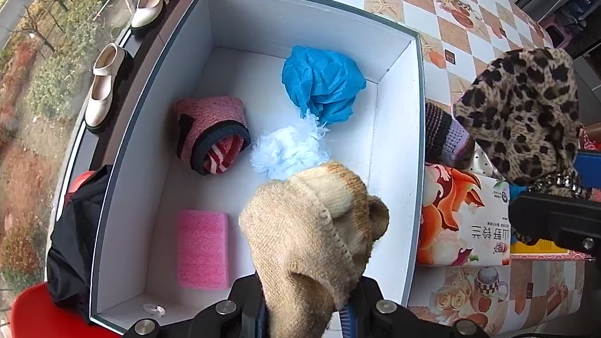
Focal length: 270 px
The true width of the blue cloth located at (322, 81) is 7.4cm.
Going straight from the black cloth located at (77, 244) to the white box located at (231, 43) covers 39.8cm.
